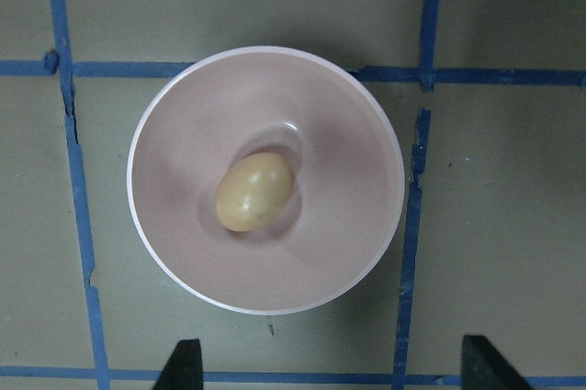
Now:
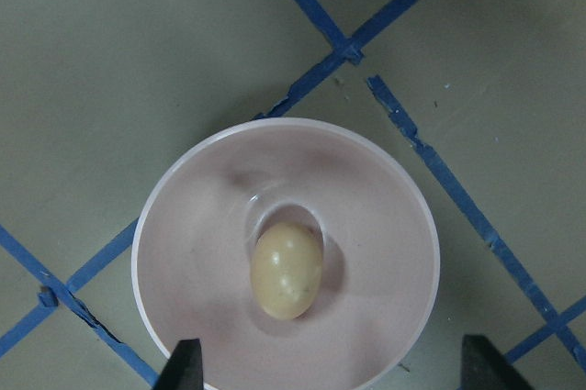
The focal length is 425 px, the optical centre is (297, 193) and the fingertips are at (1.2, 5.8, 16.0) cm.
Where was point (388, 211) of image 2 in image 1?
[362, 210]
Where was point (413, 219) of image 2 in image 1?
[378, 228]
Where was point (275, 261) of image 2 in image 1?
[254, 179]
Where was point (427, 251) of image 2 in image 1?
[365, 258]
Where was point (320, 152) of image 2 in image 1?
[349, 129]
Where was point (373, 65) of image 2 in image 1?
[432, 102]
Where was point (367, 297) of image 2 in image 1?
[294, 257]
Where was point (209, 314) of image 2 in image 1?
[173, 177]
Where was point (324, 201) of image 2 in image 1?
[320, 167]
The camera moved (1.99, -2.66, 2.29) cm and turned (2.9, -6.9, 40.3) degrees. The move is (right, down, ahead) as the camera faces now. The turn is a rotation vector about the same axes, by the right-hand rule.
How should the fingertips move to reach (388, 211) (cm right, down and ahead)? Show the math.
Match in image 1: (362, 210)
Lens distortion: small
Corrected for the turn = (362, 210) rotated by (-2.9, 6.9, -40.3) degrees = (414, 166)
Disparity in y = 166 − 211 = -45 px
Pixels from centre = 166 − 193 = -27 px
Depth = (focal length × move down − pixels from centre × move ahead) / disparity = (425 × (-2.66) − (-27) × 2.29) / (-45) = (-1130.5 − (-61.83)) / (-45) = -1068.67 / (-45) = 23.7 cm
Right of the camera = (x − centre x) × depth / focal length = (388 − 297) × 23.7 / 425 = 5.1 cm
Down from the camera = (y − centre y) × depth / focal length = (211 − 193) × 23.7 / 425 = 1.0 cm
Offset = (right, down, depth) − fingertips = (5.1, 1.0, 23.7) − (1.2, 5.8, 16.0) = (3.9, -4.8, 7.7) cm
Between the fingers? no
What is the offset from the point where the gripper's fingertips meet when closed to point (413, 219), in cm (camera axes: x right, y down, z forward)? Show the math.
Match in image 1: (378, 228)
Lens distortion: small
Corrected for the turn = (378, 228) rotated by (-2.9, 6.9, -40.3) degrees = (440, 169)
Disparity in y = 169 − 219 = -50 px
Pixels from centre = 169 − 193 = -24 px
Depth = (focal length × move down − pixels from centre × move ahead) / disparity = (425 × (-2.66) − (-24) × 2.29) / (-50) = (-1130.5 − (-54.96)) / (-50) = -1075.54 / (-50) = 21.5 cm
Right of the camera = (x − centre x) × depth / focal length = (413 − 297) × 21.5 / 425 = 5.9 cm
Down from the camera = (y − centre y) × depth / focal length = (219 − 193) × 21.5 / 425 = 1.3 cm
Offset = (right, down, depth) − fingertips = (5.9, 1.3, 21.5) − (1.2, 5.8, 16.0) = (4.7, -4.5, 5.5) cm
Between the fingers? no
